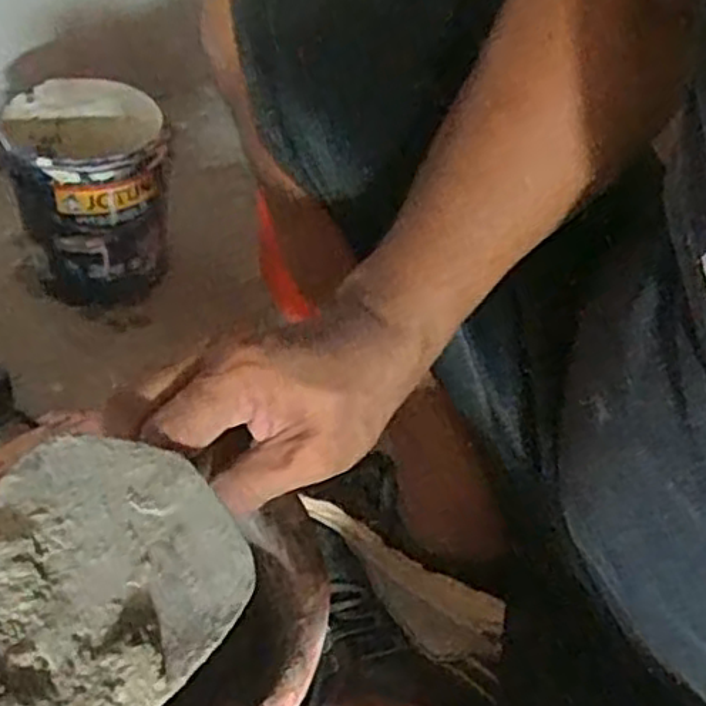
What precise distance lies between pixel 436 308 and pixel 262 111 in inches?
7.53

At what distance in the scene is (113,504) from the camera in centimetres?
31.5

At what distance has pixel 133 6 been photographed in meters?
1.137

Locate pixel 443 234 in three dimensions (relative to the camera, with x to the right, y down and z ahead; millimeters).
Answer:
(42, -56, 424)

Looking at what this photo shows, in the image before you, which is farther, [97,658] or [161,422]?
[161,422]

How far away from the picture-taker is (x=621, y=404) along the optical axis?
0.362 meters

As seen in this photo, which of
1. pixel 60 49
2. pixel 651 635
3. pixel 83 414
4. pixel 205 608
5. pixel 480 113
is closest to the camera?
pixel 205 608

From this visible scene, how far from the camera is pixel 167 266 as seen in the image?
0.942m

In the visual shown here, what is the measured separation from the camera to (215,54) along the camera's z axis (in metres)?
0.557

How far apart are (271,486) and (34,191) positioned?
54.0 centimetres

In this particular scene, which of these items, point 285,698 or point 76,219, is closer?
point 285,698

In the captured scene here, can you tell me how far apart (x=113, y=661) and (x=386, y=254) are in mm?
245

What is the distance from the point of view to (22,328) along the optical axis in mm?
853

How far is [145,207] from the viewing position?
87.0cm

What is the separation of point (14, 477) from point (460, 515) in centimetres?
33.4

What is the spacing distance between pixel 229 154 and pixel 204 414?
864 mm

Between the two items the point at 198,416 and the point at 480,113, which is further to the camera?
the point at 480,113

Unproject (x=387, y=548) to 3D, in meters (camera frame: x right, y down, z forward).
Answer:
(0.024, 0.135, 0.599)

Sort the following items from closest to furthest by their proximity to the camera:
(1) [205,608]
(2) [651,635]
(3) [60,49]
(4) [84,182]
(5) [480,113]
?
(1) [205,608] < (2) [651,635] < (5) [480,113] < (4) [84,182] < (3) [60,49]

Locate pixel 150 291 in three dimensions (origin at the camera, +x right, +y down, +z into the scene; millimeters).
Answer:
(-217, -66, 931)

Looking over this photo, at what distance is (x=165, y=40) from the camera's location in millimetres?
1173

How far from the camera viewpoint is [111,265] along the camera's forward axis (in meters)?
0.888

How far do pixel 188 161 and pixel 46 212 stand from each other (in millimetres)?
346
